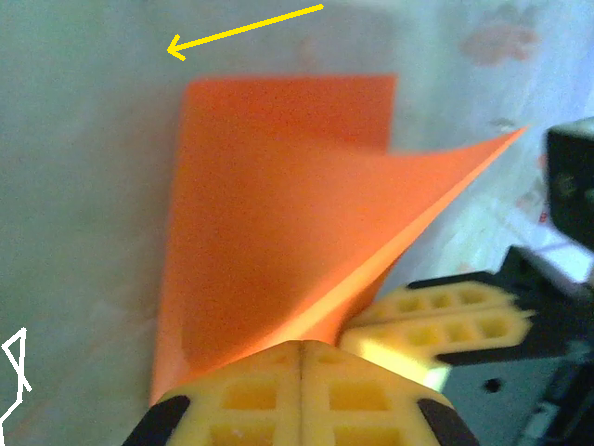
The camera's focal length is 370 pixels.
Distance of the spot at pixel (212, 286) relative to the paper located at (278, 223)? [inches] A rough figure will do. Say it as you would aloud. one inch
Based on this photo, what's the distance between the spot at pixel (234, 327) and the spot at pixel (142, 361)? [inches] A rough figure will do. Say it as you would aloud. one inch
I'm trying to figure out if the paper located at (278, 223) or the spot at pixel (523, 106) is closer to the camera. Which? the paper located at (278, 223)
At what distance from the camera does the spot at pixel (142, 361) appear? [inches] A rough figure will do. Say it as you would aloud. three inches
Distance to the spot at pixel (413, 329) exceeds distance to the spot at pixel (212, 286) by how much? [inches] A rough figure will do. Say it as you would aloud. two inches
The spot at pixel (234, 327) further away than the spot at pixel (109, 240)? yes
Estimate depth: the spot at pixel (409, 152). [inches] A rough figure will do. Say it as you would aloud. six inches
